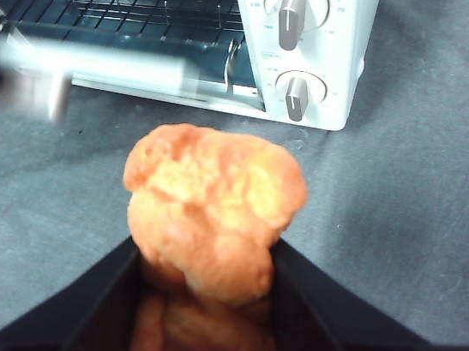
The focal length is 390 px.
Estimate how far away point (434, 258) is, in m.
0.275
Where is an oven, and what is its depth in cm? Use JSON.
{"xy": [332, 28], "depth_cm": 22.4}
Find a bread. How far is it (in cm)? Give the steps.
Pixel: (212, 193)
Opposite edges: (132, 238), (279, 238)
Size in the image = 279 - 132 = 147 px
Real size ≈ 3.7 cm
Depth = focal length × real size / size in the image = 390 × 3.7 / 147 = 9.8 cm
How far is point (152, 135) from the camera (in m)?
0.104
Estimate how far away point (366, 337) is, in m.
0.067
